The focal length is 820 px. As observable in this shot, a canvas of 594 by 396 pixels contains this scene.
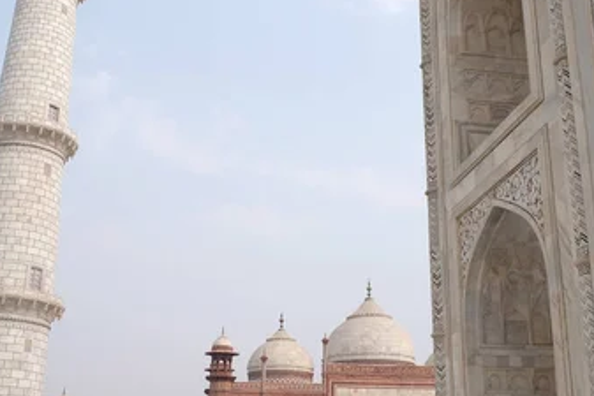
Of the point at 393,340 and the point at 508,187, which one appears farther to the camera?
the point at 393,340

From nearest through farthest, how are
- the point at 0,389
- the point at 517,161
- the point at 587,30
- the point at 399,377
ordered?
the point at 587,30 → the point at 517,161 → the point at 0,389 → the point at 399,377

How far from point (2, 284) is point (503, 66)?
1170 cm

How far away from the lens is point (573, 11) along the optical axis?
23.2 ft

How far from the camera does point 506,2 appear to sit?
35.8 feet

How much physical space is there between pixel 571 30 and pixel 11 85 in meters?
15.2

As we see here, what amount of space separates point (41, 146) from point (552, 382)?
527 inches

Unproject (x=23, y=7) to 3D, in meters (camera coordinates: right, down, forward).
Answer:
(-6.72, -4.69, 20.21)

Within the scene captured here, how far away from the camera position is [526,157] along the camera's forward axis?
8.24m

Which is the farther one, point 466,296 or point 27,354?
point 27,354

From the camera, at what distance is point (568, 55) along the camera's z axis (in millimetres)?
7106

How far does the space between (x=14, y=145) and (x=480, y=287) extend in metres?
12.7

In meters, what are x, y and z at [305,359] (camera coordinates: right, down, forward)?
(0.34, 6.06, 30.67)

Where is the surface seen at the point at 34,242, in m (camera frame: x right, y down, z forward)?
(-5.79, 0.97, 18.24)

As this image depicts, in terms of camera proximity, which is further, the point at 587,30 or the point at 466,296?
the point at 466,296

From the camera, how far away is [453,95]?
10.5m

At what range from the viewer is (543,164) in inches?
307

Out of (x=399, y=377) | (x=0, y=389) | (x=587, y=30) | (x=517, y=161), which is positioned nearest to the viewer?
(x=587, y=30)

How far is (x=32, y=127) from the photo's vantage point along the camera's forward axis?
18664mm

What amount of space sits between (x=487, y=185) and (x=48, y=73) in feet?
44.5

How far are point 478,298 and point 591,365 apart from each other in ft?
10.8

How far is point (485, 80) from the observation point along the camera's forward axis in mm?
10726

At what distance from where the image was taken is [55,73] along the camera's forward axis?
1986 cm
